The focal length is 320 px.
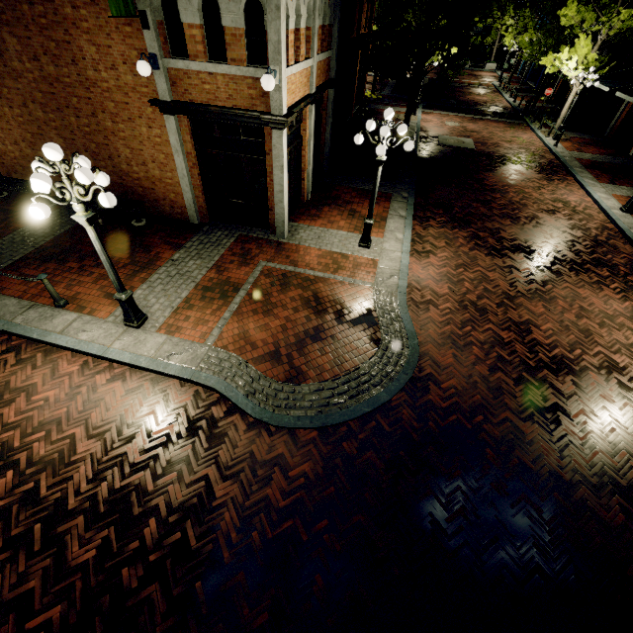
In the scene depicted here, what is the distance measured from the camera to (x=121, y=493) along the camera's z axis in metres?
4.86

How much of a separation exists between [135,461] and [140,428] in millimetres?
570

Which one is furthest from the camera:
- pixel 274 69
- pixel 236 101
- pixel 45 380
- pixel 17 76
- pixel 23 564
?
pixel 17 76

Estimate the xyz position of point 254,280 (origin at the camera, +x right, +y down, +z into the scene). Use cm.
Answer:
(-166, -97, 852)

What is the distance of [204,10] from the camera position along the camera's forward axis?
6926 mm

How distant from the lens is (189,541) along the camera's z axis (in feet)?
14.7

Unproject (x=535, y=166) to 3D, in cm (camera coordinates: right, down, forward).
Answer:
(1157, -792, 1672)

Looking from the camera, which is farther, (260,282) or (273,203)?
(273,203)

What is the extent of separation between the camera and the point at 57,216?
10.3m

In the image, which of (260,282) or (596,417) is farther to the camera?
(260,282)

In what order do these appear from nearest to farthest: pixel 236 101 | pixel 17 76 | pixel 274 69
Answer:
pixel 274 69, pixel 236 101, pixel 17 76

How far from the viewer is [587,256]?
1053cm

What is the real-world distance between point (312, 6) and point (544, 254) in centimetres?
1005

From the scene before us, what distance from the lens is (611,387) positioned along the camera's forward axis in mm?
6781

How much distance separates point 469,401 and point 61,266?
34.7 ft

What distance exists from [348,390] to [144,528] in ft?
12.8

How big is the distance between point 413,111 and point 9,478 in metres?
27.4

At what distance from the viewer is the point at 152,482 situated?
4992mm

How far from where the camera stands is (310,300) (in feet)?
26.4

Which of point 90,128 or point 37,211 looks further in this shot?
point 90,128

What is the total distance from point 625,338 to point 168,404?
421 inches

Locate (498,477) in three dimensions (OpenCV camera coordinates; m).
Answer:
(3.07, 2.71, 5.33)

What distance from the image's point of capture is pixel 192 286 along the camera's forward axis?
8.16 metres
